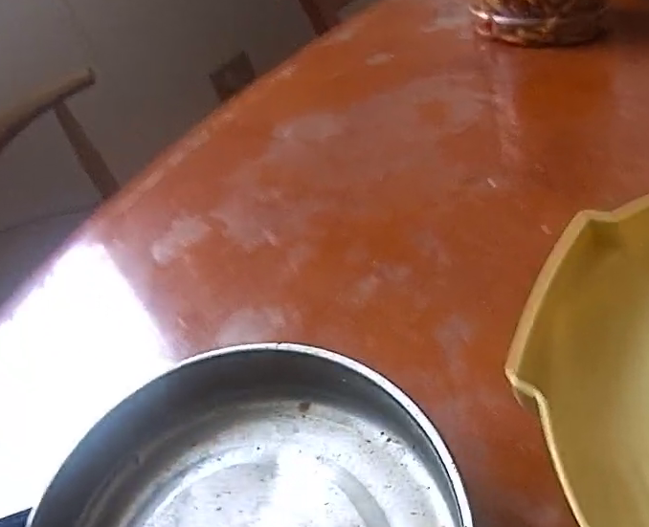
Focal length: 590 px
Range to the point at (171, 31)? Answer: 112.1 cm.
Is there a round steel pan in this image? Reply YES or NO. Answer: YES.
